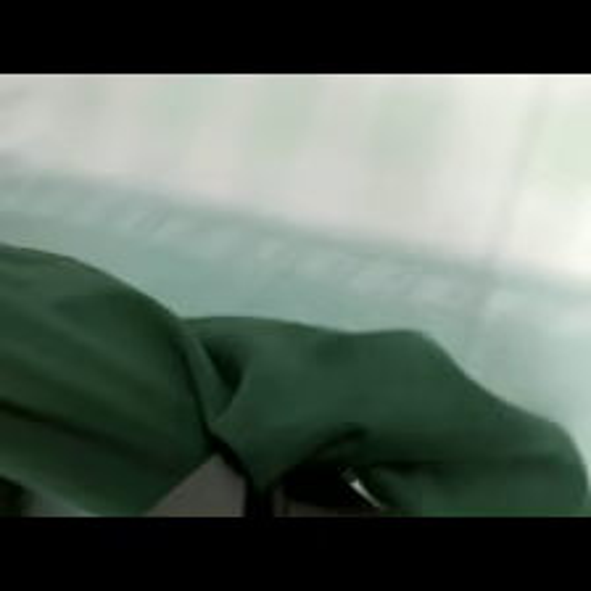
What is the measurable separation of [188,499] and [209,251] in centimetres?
27.1

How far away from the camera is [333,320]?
0.360 metres

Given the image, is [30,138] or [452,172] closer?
[452,172]

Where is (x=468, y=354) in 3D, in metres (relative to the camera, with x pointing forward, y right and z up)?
(0.329, 0.115, -0.014)

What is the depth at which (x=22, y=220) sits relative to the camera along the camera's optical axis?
454 mm

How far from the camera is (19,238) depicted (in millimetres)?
456

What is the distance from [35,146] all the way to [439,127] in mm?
292

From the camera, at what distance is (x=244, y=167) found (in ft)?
1.255

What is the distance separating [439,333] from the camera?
0.335m

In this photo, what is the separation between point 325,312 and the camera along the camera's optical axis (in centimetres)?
36.2

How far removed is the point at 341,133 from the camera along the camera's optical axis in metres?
0.355

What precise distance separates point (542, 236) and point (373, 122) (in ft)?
0.368

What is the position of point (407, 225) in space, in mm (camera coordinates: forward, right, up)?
(341, 85, 58)

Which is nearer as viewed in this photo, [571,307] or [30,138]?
[571,307]

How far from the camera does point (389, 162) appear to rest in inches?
13.54

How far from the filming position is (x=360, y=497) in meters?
0.141

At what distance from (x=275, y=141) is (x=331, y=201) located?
54 mm

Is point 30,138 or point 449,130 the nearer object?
point 449,130

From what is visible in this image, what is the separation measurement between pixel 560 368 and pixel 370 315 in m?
0.102

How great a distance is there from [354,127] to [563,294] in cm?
14.7

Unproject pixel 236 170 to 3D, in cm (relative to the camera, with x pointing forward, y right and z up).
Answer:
(38.5, -1.3, 10.1)
